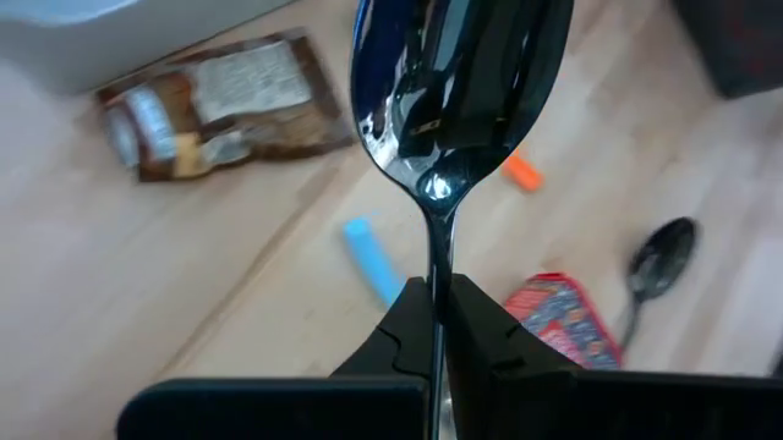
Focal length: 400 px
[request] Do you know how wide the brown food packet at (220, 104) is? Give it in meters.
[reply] 0.068 metres.
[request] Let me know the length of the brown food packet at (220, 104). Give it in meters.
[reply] 0.118 metres.
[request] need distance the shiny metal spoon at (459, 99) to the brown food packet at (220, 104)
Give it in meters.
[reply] 0.167 metres.
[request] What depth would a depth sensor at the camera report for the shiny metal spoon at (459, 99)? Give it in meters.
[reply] 0.090 metres.
